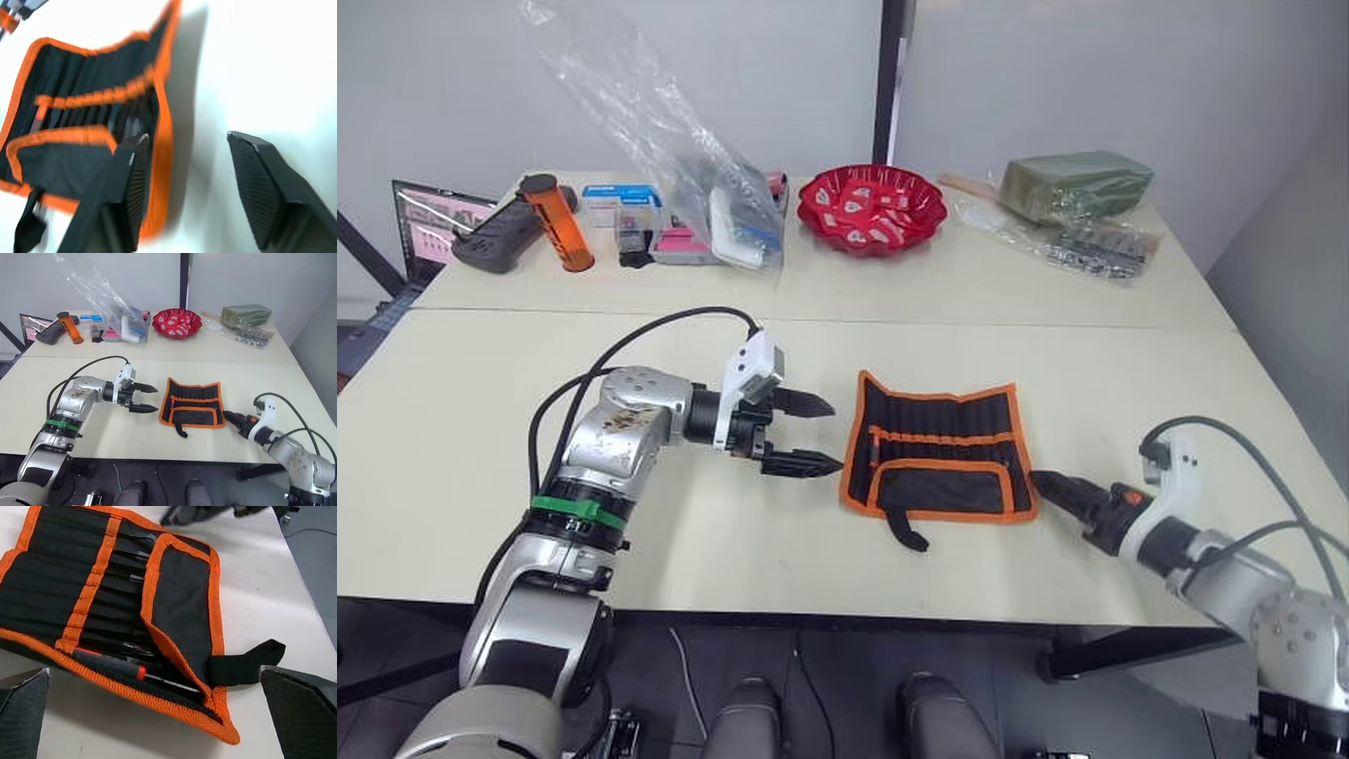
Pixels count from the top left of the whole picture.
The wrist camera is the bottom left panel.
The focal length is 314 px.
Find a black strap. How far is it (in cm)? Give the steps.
Location: (244, 666)
Endpoints: (244, 654), (252, 684)
Size in pixels = √((252 - 244)² + (684 - 654)²) = 31 px
Actual size ≈ 1.9 cm
Distance = focal length × actual size / size in pixels = 314 × 1.9 / 31 = 19.2 cm
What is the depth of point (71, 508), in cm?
26.9
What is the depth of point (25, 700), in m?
0.08
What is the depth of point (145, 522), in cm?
27.9
